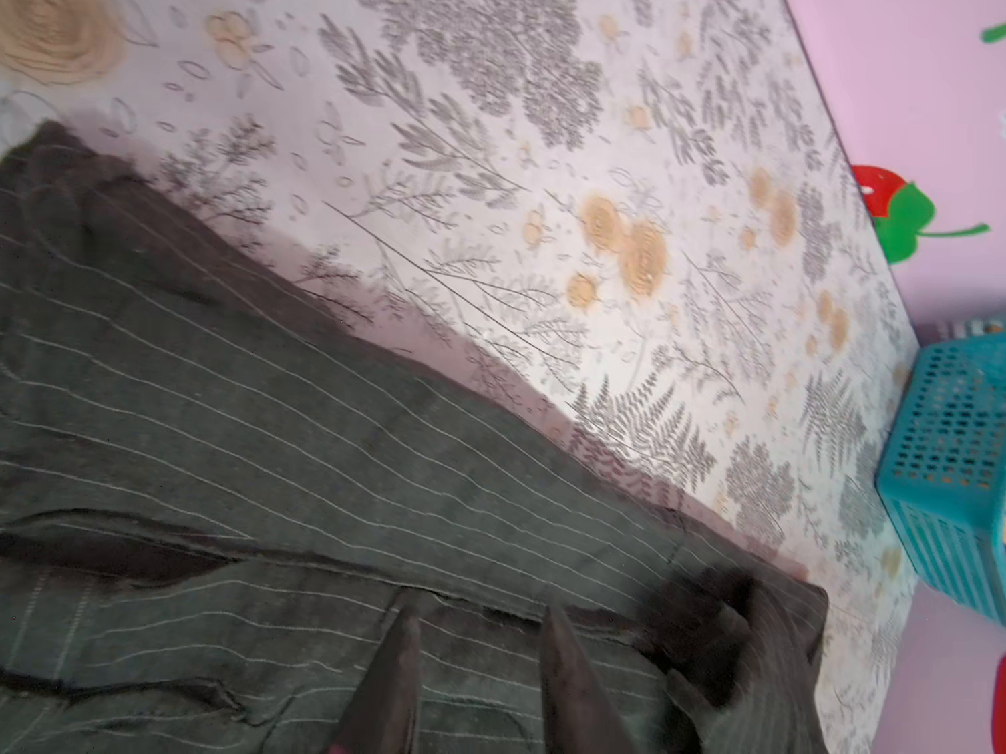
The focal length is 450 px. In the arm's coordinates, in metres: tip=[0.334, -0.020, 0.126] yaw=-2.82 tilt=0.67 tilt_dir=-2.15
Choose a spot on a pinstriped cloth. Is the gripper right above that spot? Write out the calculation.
Pinstriped cloth: pixel (170, 488)
Spot straight below the gripper: (349, 492)
Error right in the picture ≈ -0.058 m
Error up in the picture ≈ 0.011 m
Picture right, in the arm's axes = (cos(yaw), sin(yaw)) = (cos(-2.82), sin(-2.82)) = (-0.949, -0.316)
Picture up, in the arm's axes = (-sin(yaw), cos(yaw)) = (0.316, -0.949)
Move = error right × picture right + error up × picture up = -0.058 × (-0.949, -0.316) + 0.011 × (0.316, -0.949) = (0.059, 0.008) m
Goal = tip + move = (0.334, -0.020) + (0.059, 0.008) = (0.393, -0.012) m
Distance to move = √(0.059² + 0.008²) = 0.060 m
Lined up (within 0.02 m)? 0.060 ≥ 0.02, so no
